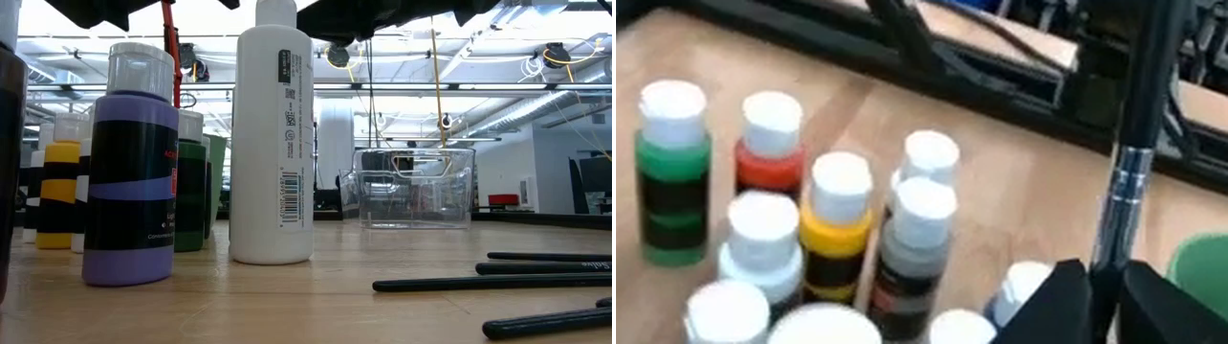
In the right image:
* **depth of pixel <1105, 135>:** 528 millimetres
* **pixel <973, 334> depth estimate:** 251 millimetres
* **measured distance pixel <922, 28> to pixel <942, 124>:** 77 millimetres
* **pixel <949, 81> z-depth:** 537 millimetres
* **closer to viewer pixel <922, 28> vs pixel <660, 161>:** pixel <660, 161>
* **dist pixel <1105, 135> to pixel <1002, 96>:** 90 millimetres
